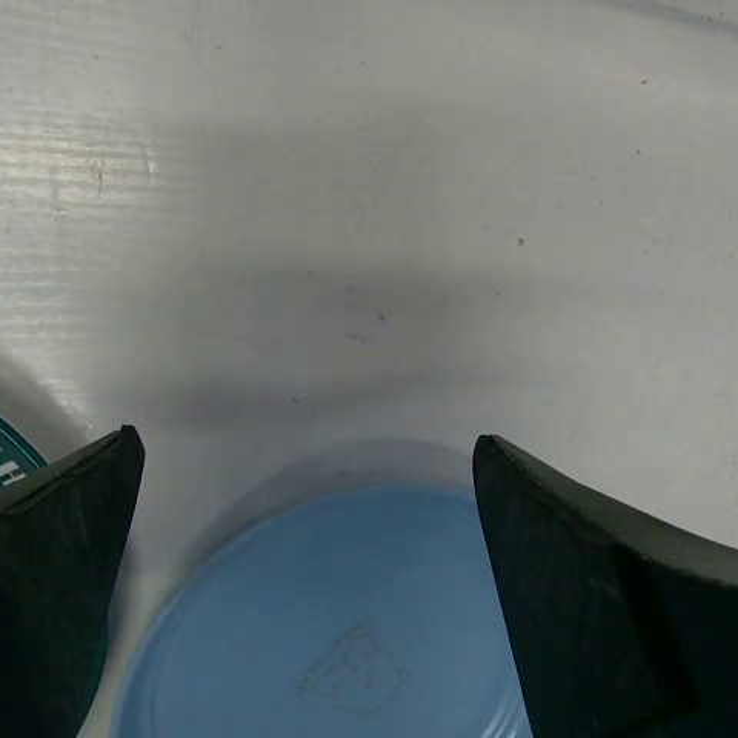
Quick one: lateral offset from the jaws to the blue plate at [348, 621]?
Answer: Right by 1.4 centimetres
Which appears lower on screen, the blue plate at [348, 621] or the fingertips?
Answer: The blue plate at [348, 621]
